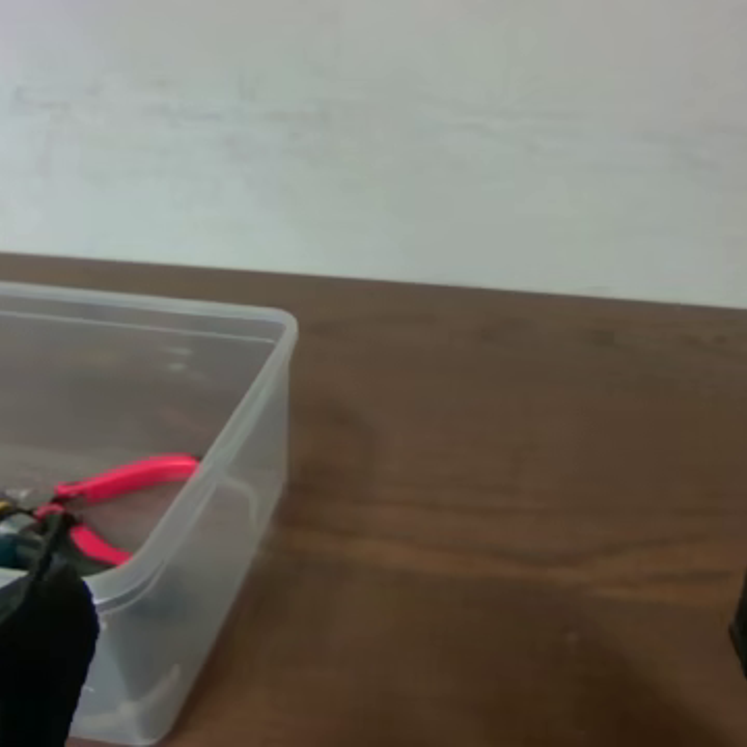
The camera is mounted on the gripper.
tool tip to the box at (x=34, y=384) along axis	25.9 centimeters
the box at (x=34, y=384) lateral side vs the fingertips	Left
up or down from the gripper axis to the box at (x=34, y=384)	Down
